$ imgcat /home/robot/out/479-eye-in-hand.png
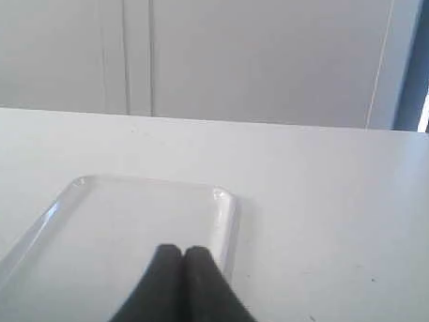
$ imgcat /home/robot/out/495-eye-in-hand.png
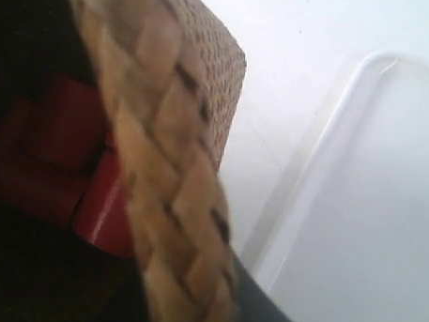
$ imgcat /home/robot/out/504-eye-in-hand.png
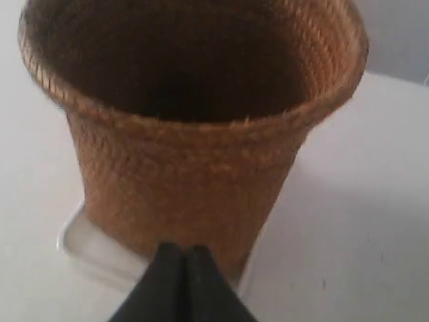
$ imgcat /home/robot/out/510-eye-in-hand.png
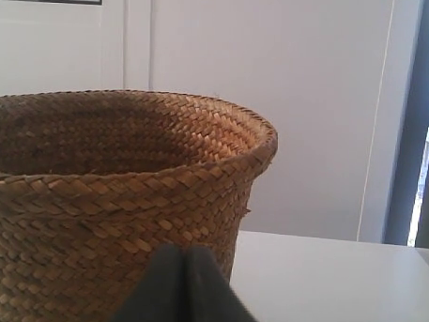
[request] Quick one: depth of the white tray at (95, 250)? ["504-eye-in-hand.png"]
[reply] 474 millimeters.
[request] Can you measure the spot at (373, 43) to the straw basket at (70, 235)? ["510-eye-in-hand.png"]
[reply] 890 millimeters.
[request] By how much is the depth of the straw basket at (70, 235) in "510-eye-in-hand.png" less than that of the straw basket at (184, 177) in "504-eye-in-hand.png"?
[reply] 86 millimeters.
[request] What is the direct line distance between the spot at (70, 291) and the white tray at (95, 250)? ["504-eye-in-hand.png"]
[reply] 50 millimeters.
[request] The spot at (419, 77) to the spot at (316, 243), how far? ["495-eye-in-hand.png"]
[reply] 168 millimeters.
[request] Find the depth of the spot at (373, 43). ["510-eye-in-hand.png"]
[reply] 984 millimeters.
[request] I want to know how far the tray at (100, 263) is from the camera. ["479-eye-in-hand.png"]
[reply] 418 millimeters.
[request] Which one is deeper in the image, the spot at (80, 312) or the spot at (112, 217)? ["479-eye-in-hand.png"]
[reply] The spot at (112, 217).
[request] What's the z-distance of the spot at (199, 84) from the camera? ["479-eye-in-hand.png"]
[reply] 877 millimeters.
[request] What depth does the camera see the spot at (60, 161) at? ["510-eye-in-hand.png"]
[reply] 446 millimeters.
